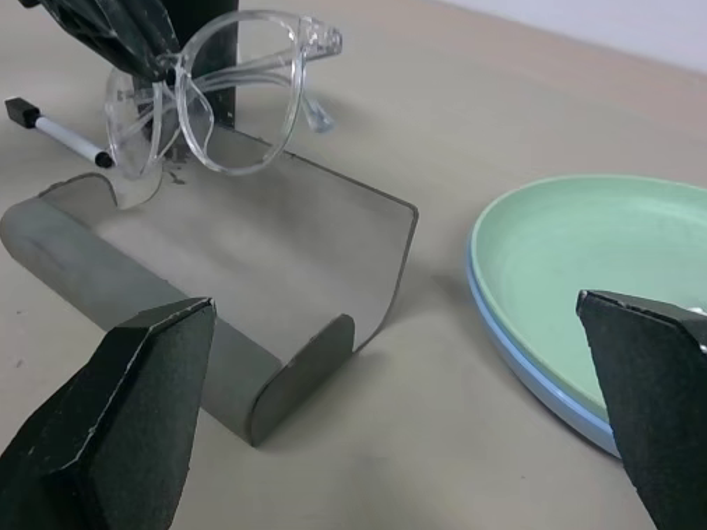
depth of the surface at (50,136): 31.7 centimeters.
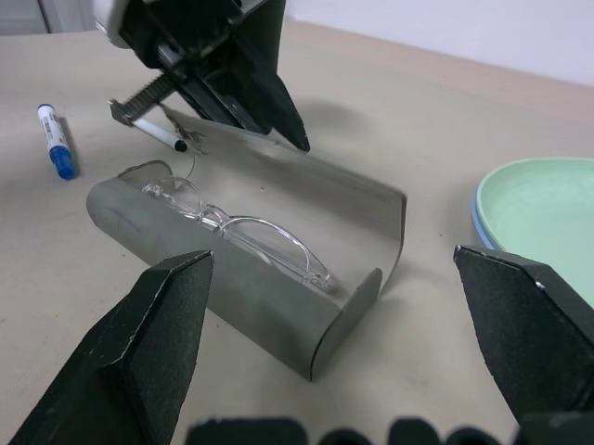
depth of the surface at (342,297): 17.4 centimeters.
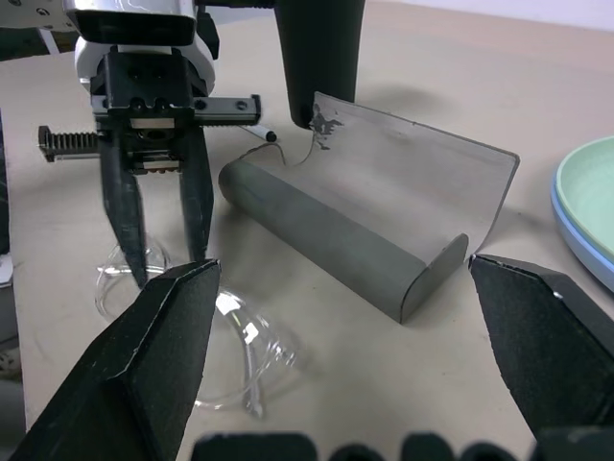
depth of the cup at (319,53): 27.1 centimeters.
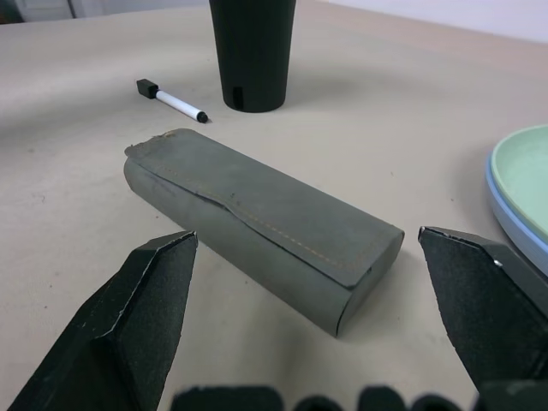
depth of the surface at (197,98): 32.5 centimeters.
